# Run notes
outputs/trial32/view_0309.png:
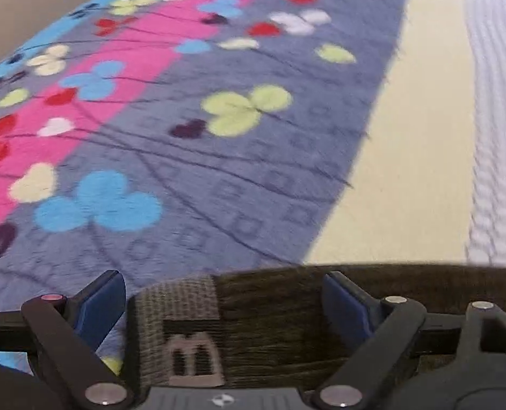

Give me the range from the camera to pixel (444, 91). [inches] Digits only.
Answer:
13.2
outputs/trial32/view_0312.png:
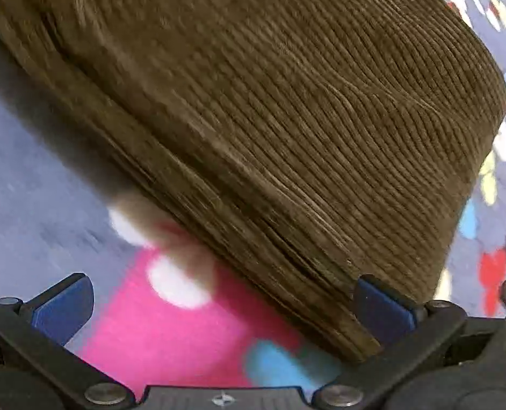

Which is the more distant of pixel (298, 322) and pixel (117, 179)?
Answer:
pixel (298, 322)
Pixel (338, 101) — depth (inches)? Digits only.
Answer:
8.1
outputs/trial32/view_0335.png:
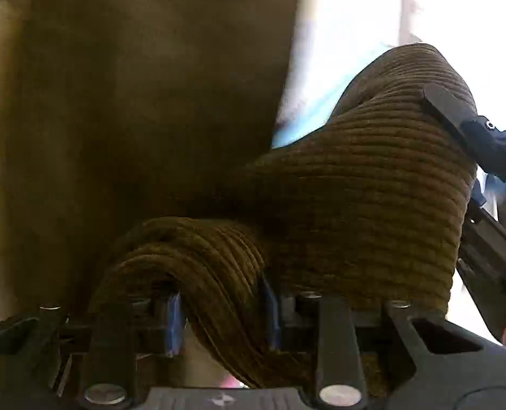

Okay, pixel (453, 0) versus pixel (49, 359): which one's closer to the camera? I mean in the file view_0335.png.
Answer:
pixel (49, 359)
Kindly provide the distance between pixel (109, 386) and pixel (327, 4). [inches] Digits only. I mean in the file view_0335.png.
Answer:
20.9
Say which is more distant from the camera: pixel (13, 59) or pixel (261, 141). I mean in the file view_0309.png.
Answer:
pixel (13, 59)
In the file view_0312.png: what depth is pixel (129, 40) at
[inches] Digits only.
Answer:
6.2
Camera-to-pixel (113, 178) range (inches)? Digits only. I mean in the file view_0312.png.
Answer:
6.4
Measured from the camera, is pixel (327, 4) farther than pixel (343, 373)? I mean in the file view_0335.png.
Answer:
Yes.
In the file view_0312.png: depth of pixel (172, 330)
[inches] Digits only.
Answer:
6.9
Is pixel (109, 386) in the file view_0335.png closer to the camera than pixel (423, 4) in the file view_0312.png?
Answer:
Yes.
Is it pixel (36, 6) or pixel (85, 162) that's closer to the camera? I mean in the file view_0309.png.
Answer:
pixel (85, 162)
